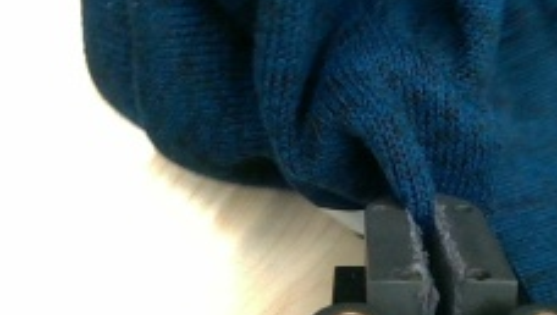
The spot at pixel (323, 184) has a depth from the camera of 10.4 centimeters.
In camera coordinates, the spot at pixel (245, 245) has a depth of 16.0 centimeters.
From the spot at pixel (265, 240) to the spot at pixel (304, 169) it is 6.3 centimeters.
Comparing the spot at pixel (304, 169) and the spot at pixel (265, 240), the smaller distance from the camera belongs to the spot at pixel (304, 169).
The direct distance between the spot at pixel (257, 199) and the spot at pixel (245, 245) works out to 1.5 centimeters.
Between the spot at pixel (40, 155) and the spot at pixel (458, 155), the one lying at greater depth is the spot at pixel (40, 155).
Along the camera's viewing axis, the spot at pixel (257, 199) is 16.5 centimeters out.
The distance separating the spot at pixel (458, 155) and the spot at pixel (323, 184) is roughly 2.7 centimeters.
